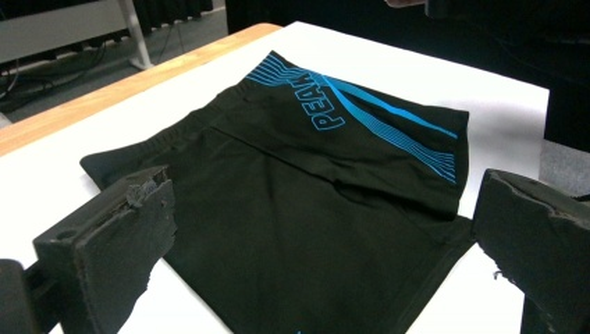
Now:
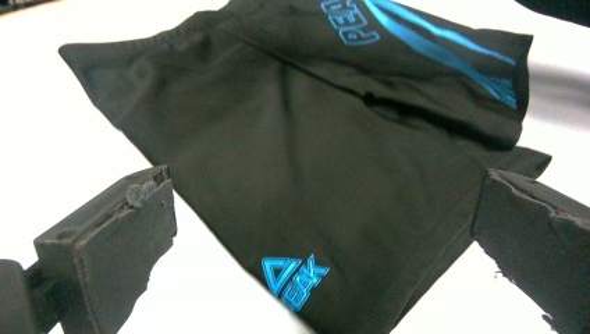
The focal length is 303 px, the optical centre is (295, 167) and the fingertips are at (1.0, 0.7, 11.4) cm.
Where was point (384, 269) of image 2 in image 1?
out of view
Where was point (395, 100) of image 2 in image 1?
[359, 185]
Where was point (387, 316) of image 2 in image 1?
out of view
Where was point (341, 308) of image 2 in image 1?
out of view
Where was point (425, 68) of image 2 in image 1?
[381, 153]
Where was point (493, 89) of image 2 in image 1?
[436, 168]
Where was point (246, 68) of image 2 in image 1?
[236, 163]
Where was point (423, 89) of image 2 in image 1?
[381, 174]
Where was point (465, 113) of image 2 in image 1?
[415, 192]
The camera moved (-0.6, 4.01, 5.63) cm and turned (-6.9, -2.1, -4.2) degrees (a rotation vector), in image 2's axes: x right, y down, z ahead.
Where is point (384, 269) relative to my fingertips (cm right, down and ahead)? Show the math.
Match in image 1: out of view, so can't triangulate
Estimated depth ≈ 16.5 cm
Right of the camera = (x - centre x) · depth / focal length = (384 - 295) · 16.5 / 303 = 4.8 cm
Down from the camera = (y - centre y) · depth / focal length = (269 - 167) · 16.5 / 303 = 5.6 cm
Offset = (right, down, depth) - fingertips = (4.8, 5.6, 16.5) - (1.0, 0.7, 11.4) = (3.8, 4.9, 5.1) cm
If I closed now, would that point be between the fingertips? no
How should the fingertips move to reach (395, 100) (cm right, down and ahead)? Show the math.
Match in image 1: (359, 185)
Lens distortion: small
With the camera's turn undone = (359, 185) rotated by (6.9, 2.1, 4.2) degrees = (370, 154)
Shift in y = 154 - 100 = 54 px
Pixels from centre = 154 - 167 = -13 px
Depth = (focal length · move down - pixels from centre · move ahead) / shift = (303 · 4.01 - (-13) · 5.63) / 54 = (1215.03 - (-73.19)) / 54 = 1288.22 / 54 = 23.9 cm
Right of the camera = (x - centre x) · depth / focal length = (395 - 295) · 23.9 / 303 = 7.9 cm
Down from the camera = (y - centre y) · depth / focal length = (100 - 167) · 23.9 / 303 = -5.3 cm
Offset = (right, down, depth) - fingertips = (7.9, -5.3, 23.9) - (1.0, 0.7, 11.4) = (6.9, -6.0, 12.5) cm
If I closed now, would that point be between the fingertips? no
